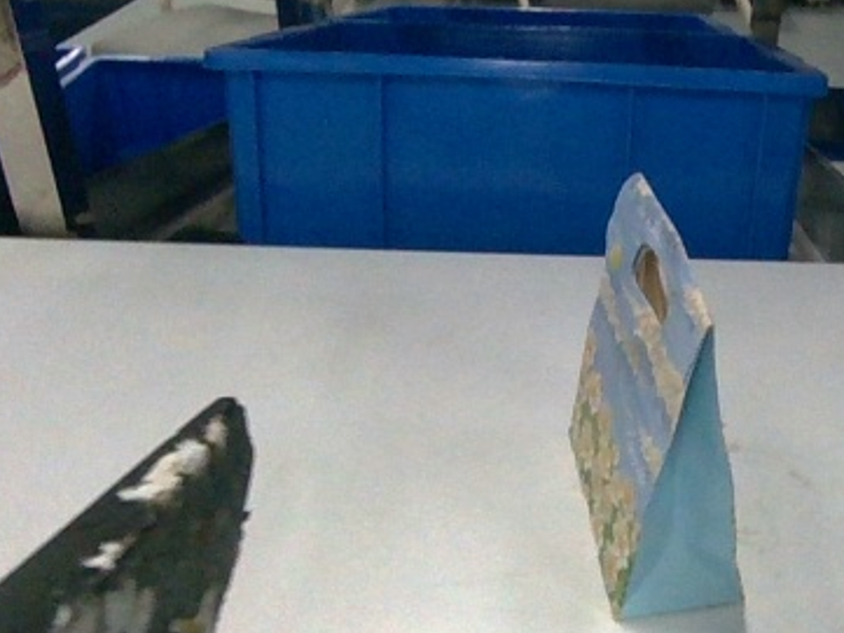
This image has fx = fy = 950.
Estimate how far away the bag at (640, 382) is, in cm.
41.7
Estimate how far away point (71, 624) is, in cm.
6.8
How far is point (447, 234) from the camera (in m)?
0.752
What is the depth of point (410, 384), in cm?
55.1
